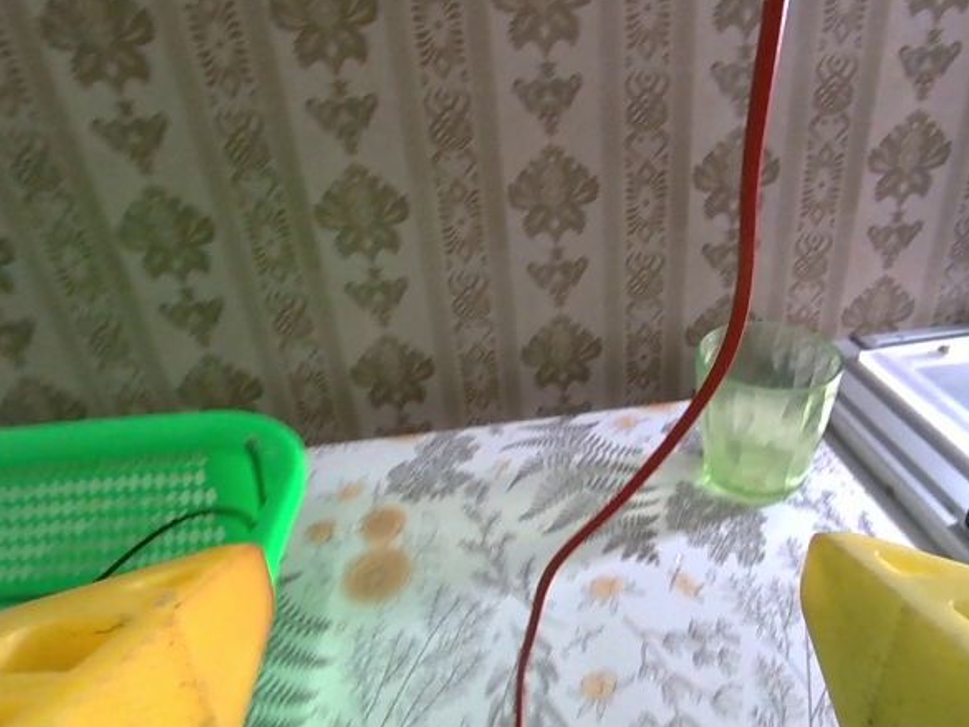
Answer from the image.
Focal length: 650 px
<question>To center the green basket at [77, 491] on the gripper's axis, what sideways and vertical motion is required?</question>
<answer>249 millimetres left and 160 millimetres down</answer>
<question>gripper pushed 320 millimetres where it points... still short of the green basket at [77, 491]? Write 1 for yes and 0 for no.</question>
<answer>0</answer>
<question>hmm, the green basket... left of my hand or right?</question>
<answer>left</answer>
